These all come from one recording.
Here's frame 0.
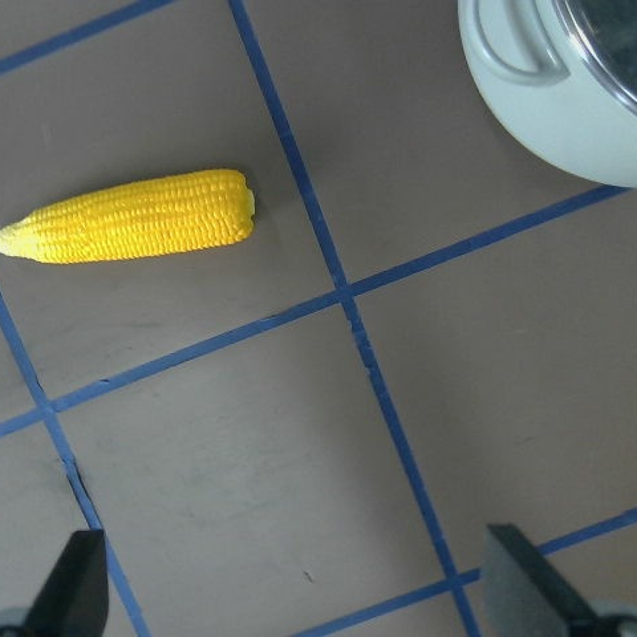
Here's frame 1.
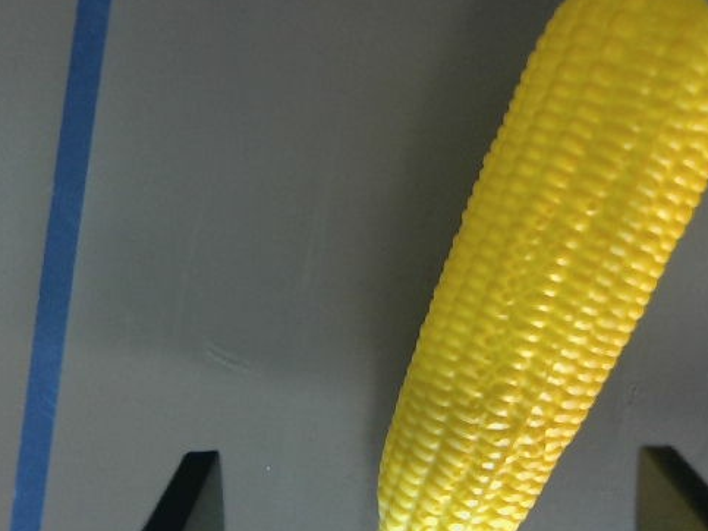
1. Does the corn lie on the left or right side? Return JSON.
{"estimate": "right"}
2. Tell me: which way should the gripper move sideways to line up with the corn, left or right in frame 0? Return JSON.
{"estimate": "left"}
